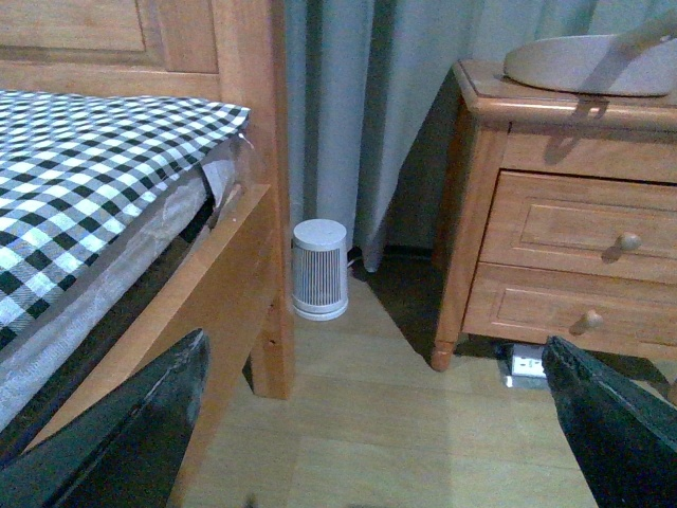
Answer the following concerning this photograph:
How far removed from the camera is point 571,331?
68.2 centimetres

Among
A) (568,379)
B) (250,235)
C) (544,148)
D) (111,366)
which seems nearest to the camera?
(568,379)

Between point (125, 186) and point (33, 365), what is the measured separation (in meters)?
0.12

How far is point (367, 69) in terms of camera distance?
0.85 m

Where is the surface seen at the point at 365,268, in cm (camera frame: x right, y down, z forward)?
(6.9, 2.1, 107.5)

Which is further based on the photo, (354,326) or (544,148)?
(354,326)

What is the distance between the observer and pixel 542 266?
62.8cm

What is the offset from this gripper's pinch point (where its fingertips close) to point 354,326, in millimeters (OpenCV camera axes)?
(28, 125, 831)

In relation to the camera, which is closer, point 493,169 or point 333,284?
point 493,169

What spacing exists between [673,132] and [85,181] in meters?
0.62

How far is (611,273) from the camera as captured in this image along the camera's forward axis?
24.13 inches

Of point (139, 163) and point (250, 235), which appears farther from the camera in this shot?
point (250, 235)

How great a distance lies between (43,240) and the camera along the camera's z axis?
8.42 inches

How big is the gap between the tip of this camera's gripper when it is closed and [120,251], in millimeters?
231

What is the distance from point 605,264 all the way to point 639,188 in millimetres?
116

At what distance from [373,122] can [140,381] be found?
2.863ft

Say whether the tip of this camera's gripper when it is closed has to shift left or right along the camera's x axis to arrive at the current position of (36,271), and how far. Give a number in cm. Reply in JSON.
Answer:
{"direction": "left", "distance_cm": 15.8}

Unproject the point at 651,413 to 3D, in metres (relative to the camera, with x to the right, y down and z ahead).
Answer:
(0.055, 0.027, 0.074)

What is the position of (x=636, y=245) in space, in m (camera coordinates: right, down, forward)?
(0.412, -0.021, 0.578)

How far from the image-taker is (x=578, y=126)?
0.52 meters

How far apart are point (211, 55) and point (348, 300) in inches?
26.30

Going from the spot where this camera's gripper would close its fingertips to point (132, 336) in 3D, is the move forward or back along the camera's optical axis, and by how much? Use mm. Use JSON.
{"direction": "forward", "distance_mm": 169}

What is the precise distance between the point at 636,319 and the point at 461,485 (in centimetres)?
37.0

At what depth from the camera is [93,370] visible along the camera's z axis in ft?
0.81

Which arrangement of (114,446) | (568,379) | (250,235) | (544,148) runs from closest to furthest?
(114,446) < (568,379) < (250,235) < (544,148)

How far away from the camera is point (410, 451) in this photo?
683mm

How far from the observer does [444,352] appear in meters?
0.77
